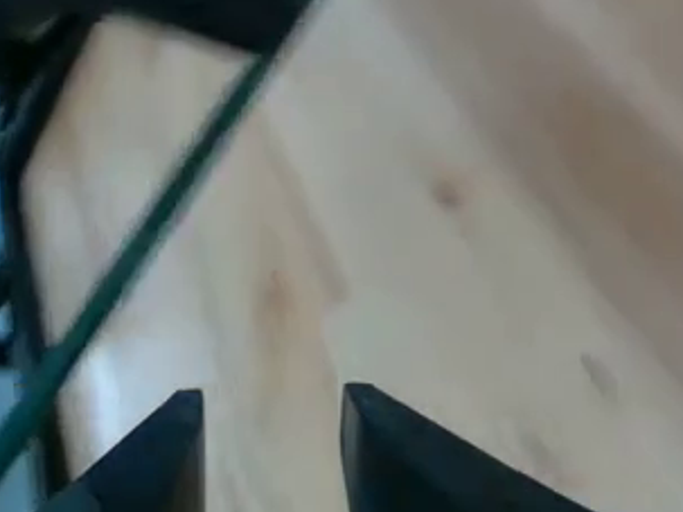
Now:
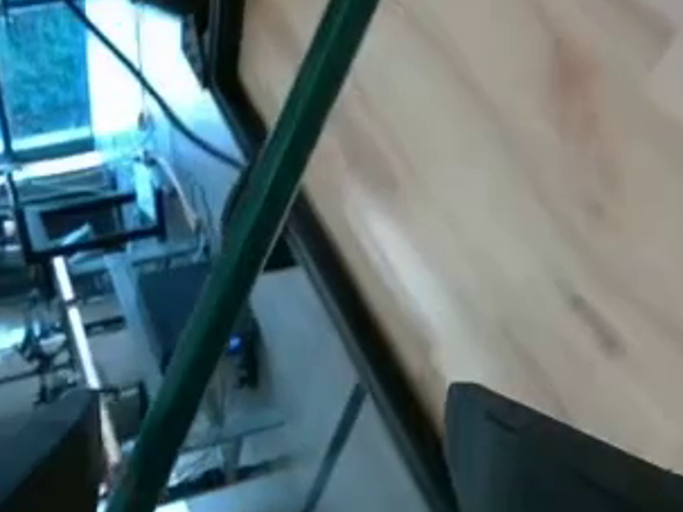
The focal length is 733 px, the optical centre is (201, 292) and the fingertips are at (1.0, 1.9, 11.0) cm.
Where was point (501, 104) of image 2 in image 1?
[222, 299]
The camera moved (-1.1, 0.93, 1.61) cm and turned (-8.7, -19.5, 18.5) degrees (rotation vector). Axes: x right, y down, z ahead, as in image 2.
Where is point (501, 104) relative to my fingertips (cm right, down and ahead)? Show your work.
Same point in image 1: (222, 299)
Lens distortion: small, but the shift is too small to rely on once the turn is undone
Depth ~ 29.9 cm
Right of the camera ~ 12.4 cm
Down from the camera ~ -7.7 cm
From the fingertips = (right, down, depth) - fingertips = (12.4, -7.7, 29.9) - (1.0, 1.9, 11.0) = (11.4, -9.6, 18.9) cm
Between the fingers? no
